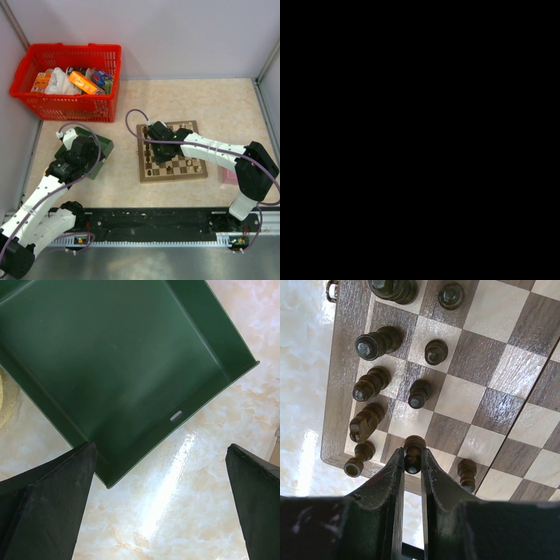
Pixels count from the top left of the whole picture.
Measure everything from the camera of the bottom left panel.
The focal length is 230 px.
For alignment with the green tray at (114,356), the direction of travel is left.
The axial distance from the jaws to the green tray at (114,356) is 0.129 m.
